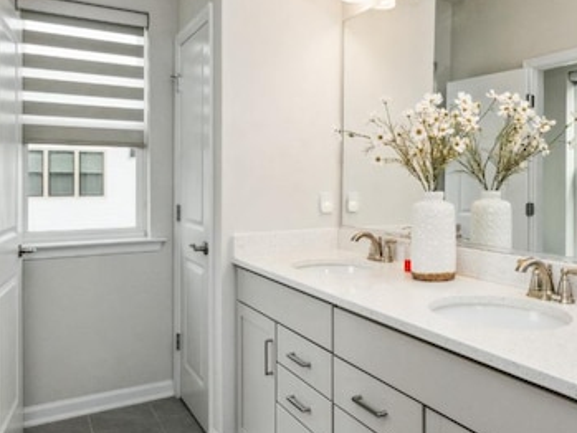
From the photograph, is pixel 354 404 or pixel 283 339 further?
pixel 283 339

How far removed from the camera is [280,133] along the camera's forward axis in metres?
2.60

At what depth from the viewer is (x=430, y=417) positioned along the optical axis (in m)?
1.27

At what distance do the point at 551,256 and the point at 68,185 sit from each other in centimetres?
260

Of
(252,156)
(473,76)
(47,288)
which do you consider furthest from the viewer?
(47,288)

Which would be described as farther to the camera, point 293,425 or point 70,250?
point 70,250

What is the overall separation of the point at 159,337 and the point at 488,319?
2.24m

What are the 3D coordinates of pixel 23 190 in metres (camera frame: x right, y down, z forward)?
(-1.34, -0.14, 3.11)

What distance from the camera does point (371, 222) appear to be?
253cm

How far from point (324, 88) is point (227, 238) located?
0.86 meters

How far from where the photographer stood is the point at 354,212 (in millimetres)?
2646

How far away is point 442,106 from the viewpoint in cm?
207

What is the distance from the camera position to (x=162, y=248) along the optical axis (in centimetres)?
334

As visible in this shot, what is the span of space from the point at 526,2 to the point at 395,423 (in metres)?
1.35

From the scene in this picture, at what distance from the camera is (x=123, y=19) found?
10.5 feet

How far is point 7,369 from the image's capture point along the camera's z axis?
254 centimetres

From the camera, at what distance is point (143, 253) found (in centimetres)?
331

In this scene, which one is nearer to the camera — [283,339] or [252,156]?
[283,339]

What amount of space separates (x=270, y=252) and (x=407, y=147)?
0.84 metres

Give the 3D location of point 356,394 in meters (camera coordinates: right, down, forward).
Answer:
(0.20, 0.51, 1.58)

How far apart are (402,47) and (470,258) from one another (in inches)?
38.8

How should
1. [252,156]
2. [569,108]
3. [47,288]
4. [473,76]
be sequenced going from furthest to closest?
[47,288]
[252,156]
[473,76]
[569,108]

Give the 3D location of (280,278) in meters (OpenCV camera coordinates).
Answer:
(-0.02, 0.22, 2.04)
